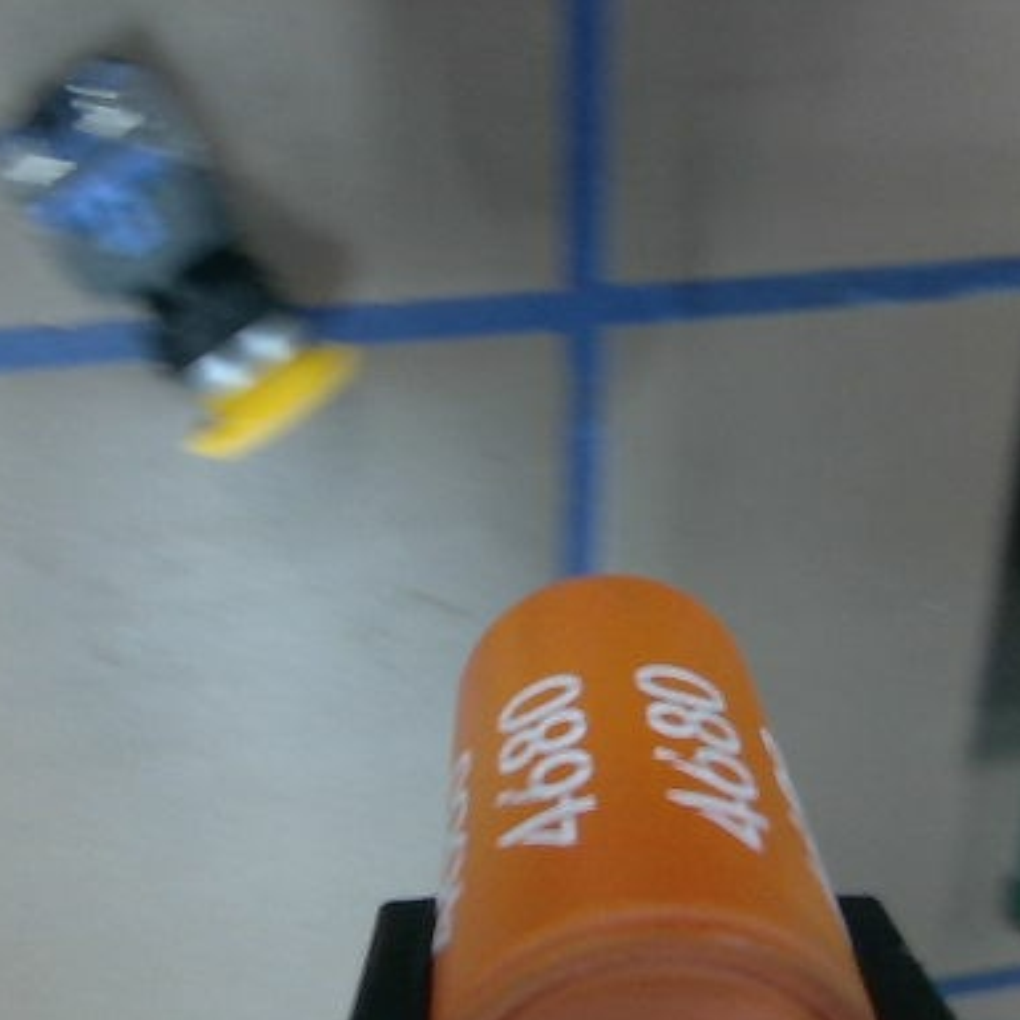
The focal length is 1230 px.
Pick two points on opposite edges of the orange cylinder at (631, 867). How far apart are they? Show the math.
Real size ≈ 4.1 cm
Edge pixels: (447, 867), (819, 867)
Size in the image = 819 − 447 = 372 px
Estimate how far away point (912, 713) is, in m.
0.357
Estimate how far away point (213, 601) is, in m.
0.310
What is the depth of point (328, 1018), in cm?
36.9
